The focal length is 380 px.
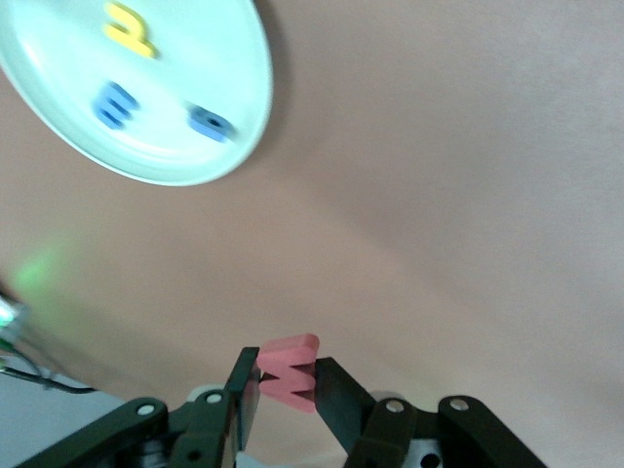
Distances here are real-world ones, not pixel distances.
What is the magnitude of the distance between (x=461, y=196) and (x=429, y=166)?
4.3 cm

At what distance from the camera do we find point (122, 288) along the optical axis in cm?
48.1

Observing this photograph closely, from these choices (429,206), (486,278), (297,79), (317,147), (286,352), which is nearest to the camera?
(286,352)

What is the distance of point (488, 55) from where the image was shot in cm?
25.0

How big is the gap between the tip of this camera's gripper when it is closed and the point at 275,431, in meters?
0.649

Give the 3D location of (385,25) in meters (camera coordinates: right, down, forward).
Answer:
(0.046, -0.140, 0.247)

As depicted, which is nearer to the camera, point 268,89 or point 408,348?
point 268,89

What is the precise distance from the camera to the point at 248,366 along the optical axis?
0.465 ft

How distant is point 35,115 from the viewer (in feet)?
1.075

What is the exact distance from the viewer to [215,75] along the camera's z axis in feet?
0.915

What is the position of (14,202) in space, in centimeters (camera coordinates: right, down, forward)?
(-32.4, -3.9, 40.3)

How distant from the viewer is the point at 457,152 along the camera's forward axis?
300mm

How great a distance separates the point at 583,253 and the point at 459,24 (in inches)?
9.73

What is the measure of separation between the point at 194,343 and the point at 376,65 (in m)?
0.453

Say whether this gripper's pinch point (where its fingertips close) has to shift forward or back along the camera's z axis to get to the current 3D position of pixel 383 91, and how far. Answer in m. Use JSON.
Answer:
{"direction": "forward", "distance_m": 0.111}

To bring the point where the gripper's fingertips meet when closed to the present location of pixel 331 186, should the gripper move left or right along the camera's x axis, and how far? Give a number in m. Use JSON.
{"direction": "right", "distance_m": 0.025}

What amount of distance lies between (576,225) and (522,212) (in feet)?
0.170

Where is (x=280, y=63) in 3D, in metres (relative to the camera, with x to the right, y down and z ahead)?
(-0.025, -0.126, 0.271)

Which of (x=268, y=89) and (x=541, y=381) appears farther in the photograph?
(x=541, y=381)

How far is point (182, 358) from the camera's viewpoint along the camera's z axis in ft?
1.916

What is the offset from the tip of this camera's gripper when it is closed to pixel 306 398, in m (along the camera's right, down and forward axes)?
(0.007, 0.002, -0.014)

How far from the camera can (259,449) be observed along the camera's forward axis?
2.661 feet

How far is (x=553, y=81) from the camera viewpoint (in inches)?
10.07

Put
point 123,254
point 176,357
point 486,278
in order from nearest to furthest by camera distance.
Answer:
point 486,278 → point 123,254 → point 176,357

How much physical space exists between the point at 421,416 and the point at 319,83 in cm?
23.8

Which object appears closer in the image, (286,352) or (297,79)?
(286,352)

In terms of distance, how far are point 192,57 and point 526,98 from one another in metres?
0.241
